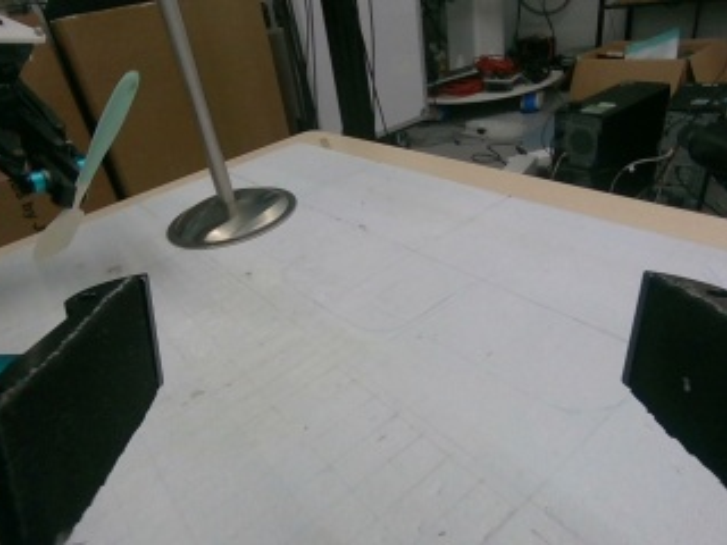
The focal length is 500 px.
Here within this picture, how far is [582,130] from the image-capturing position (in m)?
1.579

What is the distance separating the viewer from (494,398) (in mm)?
273

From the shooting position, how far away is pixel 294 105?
2.206m

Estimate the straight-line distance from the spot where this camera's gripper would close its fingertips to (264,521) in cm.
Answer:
16.8

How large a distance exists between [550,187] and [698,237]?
154 millimetres

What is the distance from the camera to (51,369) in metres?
0.061

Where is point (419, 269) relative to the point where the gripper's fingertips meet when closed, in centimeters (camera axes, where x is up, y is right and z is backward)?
(0.9, 4.1, -28.6)

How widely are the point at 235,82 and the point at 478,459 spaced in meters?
2.021

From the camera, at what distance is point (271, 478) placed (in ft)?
0.816

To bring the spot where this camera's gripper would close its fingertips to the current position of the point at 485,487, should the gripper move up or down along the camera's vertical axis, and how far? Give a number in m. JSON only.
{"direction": "down", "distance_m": 0.092}

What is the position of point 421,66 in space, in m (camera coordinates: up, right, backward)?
(1.227, 0.342, -2.960)

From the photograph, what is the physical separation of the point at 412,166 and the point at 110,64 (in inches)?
64.11

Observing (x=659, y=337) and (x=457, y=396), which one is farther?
(x=457, y=396)

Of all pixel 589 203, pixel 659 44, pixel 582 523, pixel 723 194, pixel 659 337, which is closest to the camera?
pixel 659 337

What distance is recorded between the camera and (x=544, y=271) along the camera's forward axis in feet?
1.215

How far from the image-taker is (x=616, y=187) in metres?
1.667

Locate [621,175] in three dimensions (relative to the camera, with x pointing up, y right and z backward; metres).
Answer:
(0.317, 0.842, -1.656)

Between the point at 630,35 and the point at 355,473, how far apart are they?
3.823 m

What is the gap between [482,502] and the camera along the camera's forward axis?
0.729 feet

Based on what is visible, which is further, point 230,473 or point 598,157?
point 598,157

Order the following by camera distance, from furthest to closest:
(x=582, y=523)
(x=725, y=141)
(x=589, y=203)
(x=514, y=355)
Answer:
(x=725, y=141) > (x=589, y=203) > (x=514, y=355) > (x=582, y=523)

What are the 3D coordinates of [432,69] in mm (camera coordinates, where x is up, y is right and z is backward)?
(1404, 474, -3427)

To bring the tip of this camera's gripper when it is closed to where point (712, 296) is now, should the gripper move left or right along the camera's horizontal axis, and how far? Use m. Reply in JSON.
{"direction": "right", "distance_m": 0.051}

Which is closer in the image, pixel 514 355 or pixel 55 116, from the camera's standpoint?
pixel 514 355

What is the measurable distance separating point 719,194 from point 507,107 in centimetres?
187.2

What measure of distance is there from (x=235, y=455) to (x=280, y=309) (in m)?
0.135

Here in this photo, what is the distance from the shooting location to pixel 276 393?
0.300 m
